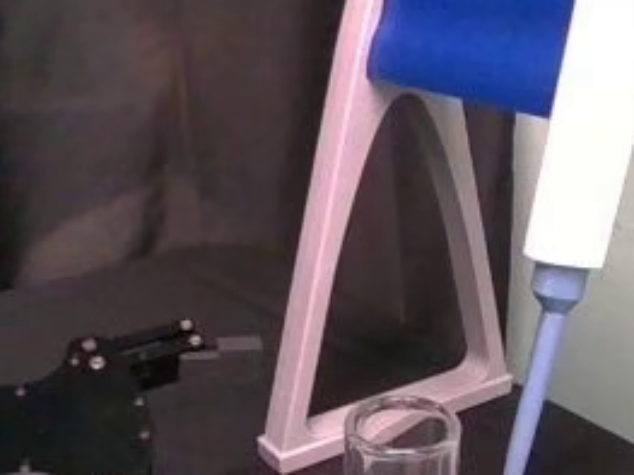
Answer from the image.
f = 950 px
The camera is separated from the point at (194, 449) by 0.532 meters.
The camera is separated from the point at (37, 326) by 0.691 meters.
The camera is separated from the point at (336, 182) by 0.484 meters.
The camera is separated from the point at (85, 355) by 0.365 meters.
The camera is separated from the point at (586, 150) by 0.320 meters.
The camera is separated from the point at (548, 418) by 0.563 meters.
